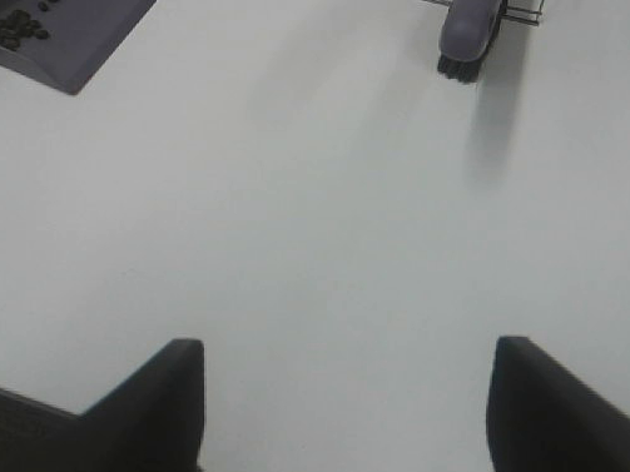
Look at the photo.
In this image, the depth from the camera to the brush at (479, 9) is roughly forty centimetres.
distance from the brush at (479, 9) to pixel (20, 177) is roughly thirty-three centimetres
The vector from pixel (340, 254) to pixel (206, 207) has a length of ten centimetres.
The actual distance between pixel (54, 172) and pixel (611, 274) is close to thirty-nine centimetres.
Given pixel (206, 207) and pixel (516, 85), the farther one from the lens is pixel (516, 85).
